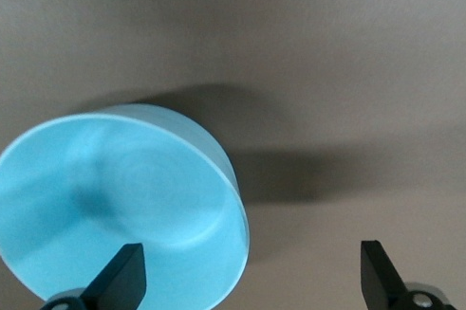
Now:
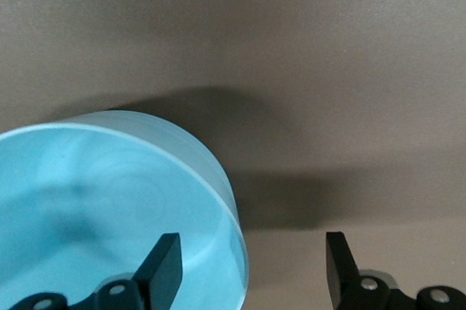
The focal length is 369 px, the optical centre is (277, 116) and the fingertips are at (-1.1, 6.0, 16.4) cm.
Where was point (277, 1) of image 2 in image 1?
[277, 2]
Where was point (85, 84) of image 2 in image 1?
[106, 81]
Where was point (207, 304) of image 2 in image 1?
[209, 278]
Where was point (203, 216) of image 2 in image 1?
[210, 196]
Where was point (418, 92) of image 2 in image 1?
[411, 81]
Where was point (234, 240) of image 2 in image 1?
[238, 217]
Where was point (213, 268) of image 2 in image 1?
[217, 244]
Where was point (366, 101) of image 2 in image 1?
[361, 90]
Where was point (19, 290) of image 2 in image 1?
[47, 257]
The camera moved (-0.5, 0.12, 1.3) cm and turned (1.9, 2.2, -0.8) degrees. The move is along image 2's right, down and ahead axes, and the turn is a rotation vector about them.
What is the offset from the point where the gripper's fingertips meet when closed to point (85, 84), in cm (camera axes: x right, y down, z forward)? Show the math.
Same point in image 1: (106, 81)
Lens distortion: small
Corrected for the turn = (106, 81) rotated by (-1.9, -2.2, 0.8) degrees = (89, 90)
Disparity in y = 90 − 84 = 6 px, too small to triangulate
Depth ≈ 16.3 cm
Right of the camera = (x − centre x) × depth / focal length = (85 − 277) × 16.3 / 369 = -8.5 cm
Down from the camera = (y − centre y) × depth / focal length = (84 − 116) × 16.3 / 369 = -1.4 cm
Offset = (right, down, depth) − fingertips = (-8.5, -1.4, 16.3) − (-1.1, 6.0, 16.4) = (-7.4, -7.4, -0.1) cm
Between the fingers? no
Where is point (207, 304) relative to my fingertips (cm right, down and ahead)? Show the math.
Same point in image 1: (209, 278)
Lens distortion: too large to triangulate
Depth ≈ 16.8 cm
Right of the camera = (x − centre x) × depth / focal length = (207 − 277) × 16.8 / 369 = -3.2 cm
Down from the camera = (y − centre y) × depth / focal length = (304 − 116) × 16.8 / 369 = 8.6 cm
Offset = (right, down, depth) − fingertips = (-3.2, 8.6, 16.8) − (-1.1, 6.0, 16.4) = (-2.1, 2.6, 0.4) cm
Between the fingers? no
